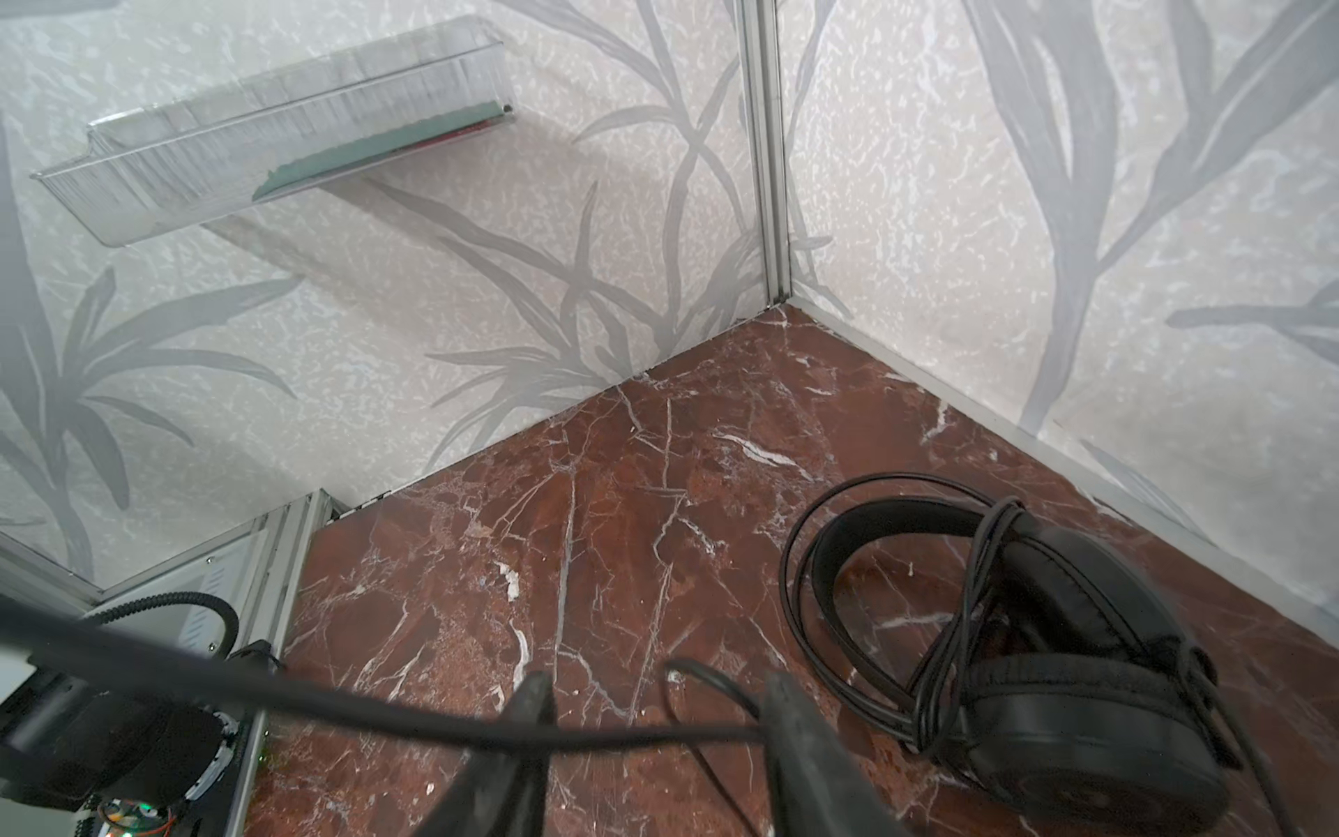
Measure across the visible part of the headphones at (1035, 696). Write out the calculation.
Real span ≈ 13.8 cm
Opposite edges: (985, 791), (1114, 550)
Apparent span = √((1114 - 985)² + (791 - 550)²) = 273 px
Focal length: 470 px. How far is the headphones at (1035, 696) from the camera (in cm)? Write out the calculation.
Distance = focal length · real span / apparent span = 470 · 13.8 / 273 = 23.8 cm
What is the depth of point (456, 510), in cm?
55.8
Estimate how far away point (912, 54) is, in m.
0.415
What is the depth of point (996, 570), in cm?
28.4
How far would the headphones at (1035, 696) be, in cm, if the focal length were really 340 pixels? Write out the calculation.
Distance = focal length · real span / apparent span = 340 · 13.8 / 273 = 17.2 cm
